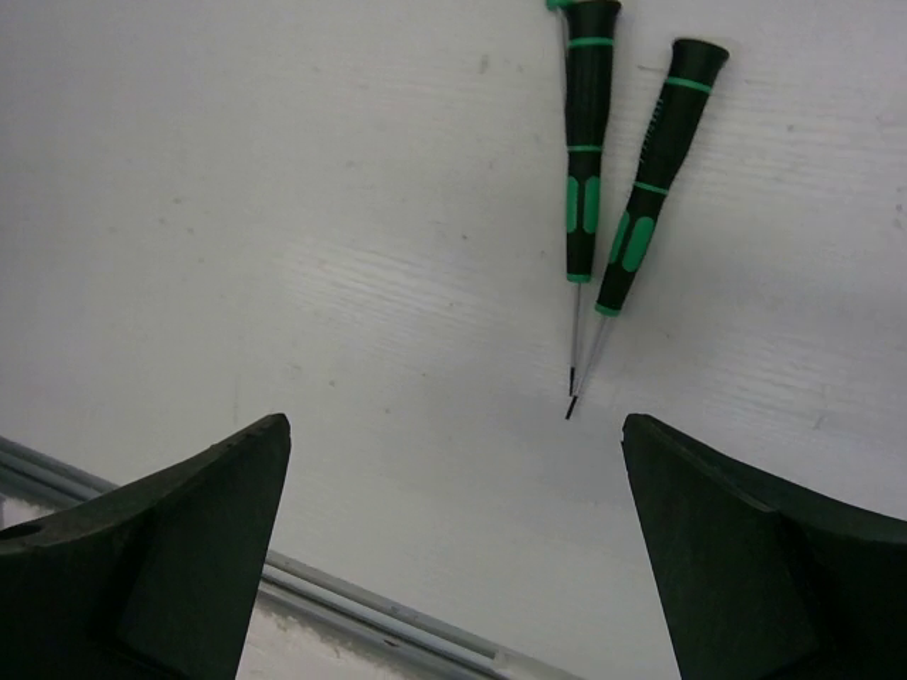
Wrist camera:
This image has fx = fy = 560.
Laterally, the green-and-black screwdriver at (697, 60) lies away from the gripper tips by 0.081 meters to the right.
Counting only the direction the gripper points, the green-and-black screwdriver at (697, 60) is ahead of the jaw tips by 0.107 meters.
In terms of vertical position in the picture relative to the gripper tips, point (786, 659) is further down.
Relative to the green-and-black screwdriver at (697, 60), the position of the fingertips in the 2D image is lower.
